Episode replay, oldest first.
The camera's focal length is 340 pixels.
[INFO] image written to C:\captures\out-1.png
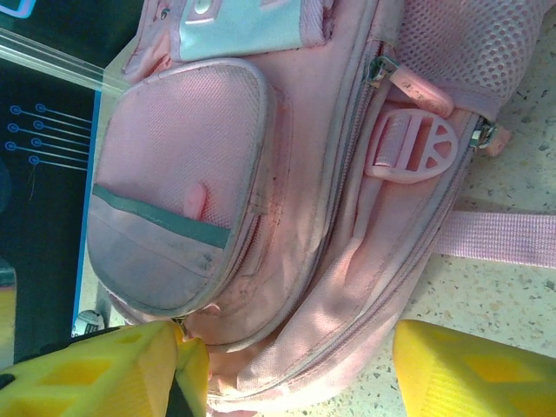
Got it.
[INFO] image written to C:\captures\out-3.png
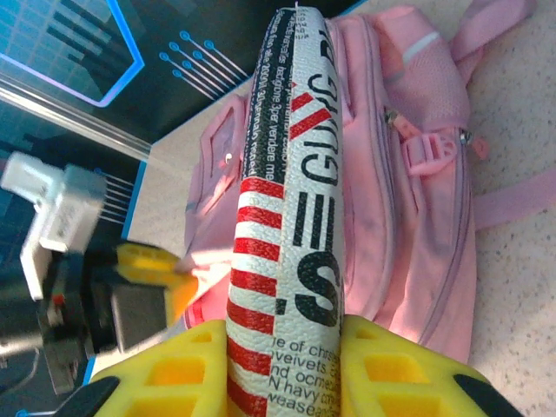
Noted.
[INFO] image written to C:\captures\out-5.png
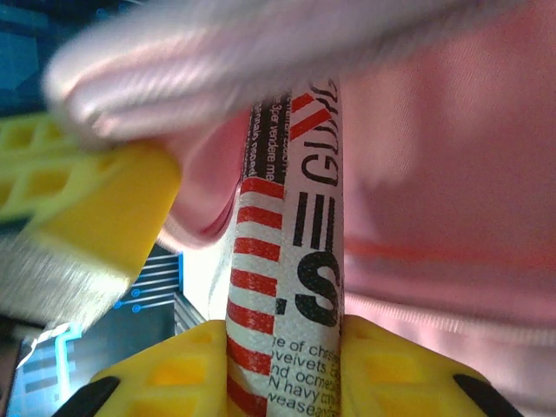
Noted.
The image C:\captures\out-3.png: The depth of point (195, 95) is 29 inches.
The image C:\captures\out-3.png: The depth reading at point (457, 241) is 9 inches.
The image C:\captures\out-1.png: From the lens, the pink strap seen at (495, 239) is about 7 inches away.
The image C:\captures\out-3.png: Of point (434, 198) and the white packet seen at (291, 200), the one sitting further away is point (434, 198).
